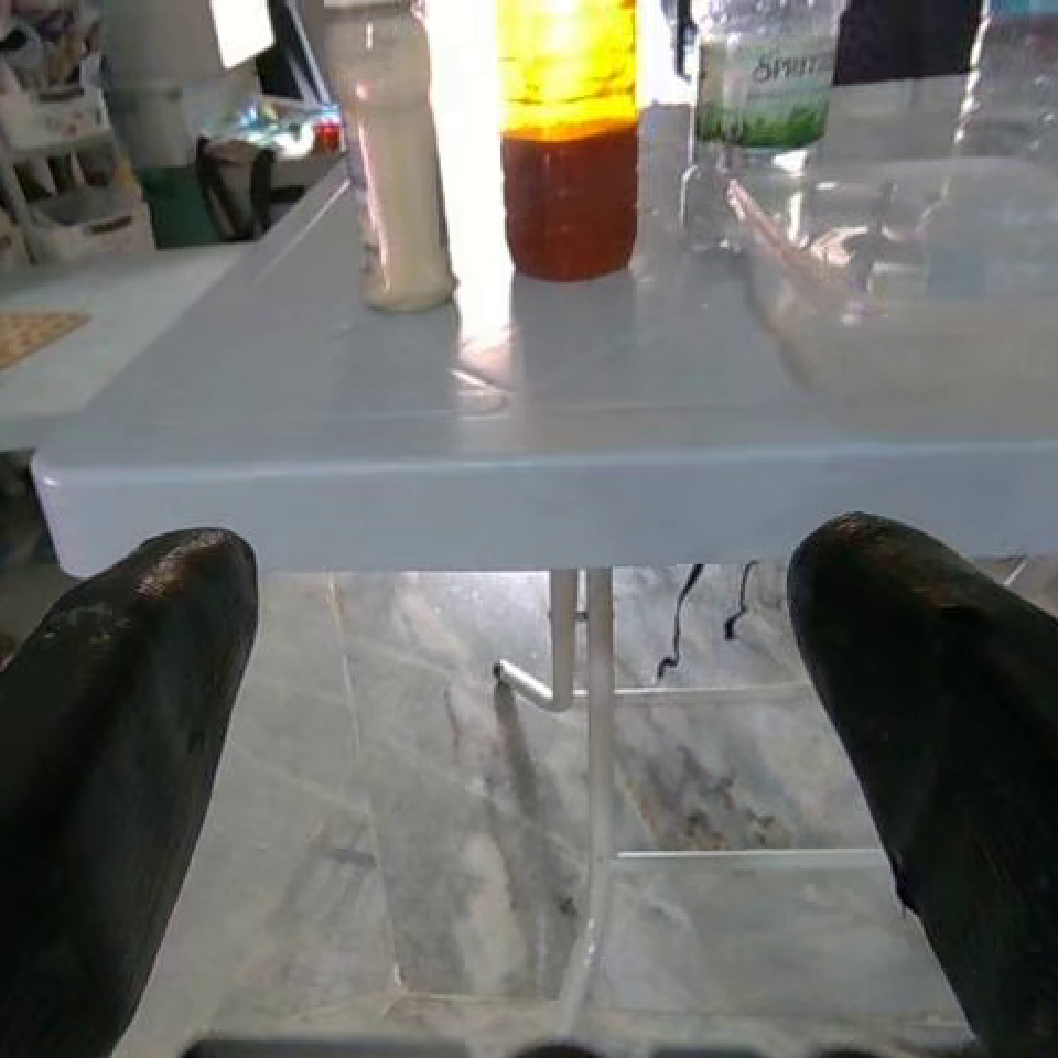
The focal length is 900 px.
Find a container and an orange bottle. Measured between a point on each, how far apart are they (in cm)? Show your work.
Container: pixel (380, 56), depth ≈ 36.5 cm
Orange bottle: pixel (565, 49), depth ≈ 38.6 cm
Difference in the image plane ≈ 7.9 cm
Depth difference = 38.6 - 36.5 = 2.1 cm
Total distance = √(difference in the image plane² + depth difference²) = √(7.9² + 2.1²) = 8.2 cm
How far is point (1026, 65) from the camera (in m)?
0.411
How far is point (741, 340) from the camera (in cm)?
35.4
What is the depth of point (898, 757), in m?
0.079
